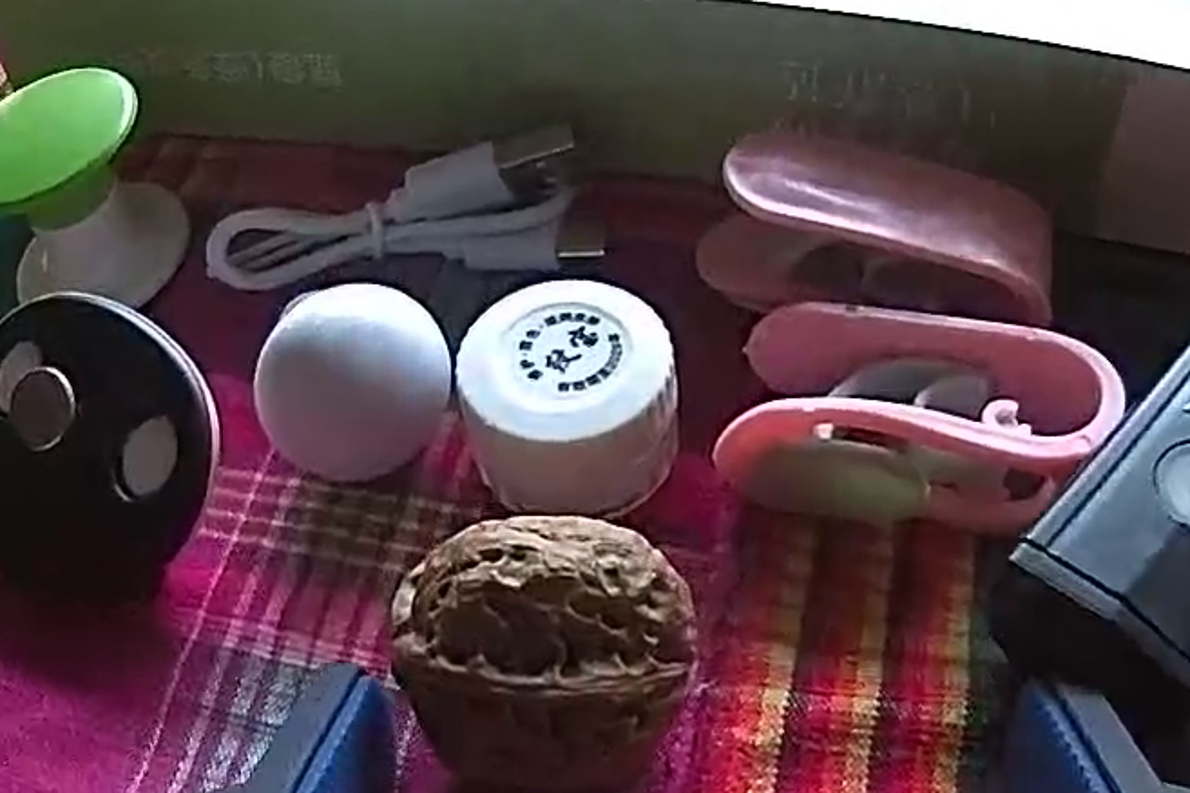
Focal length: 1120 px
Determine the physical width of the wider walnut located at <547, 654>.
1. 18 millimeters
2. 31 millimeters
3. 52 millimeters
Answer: 2.
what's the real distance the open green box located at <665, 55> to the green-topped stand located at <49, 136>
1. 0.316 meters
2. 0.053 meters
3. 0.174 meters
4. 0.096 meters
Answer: 4.
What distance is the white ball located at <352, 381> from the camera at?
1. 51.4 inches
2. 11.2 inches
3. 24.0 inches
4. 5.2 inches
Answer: 4.
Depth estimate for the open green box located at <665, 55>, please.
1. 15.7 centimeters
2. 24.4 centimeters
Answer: 1.
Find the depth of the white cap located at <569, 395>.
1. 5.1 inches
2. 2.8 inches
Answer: 1.
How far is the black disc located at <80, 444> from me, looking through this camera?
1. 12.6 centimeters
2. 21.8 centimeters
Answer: 1.
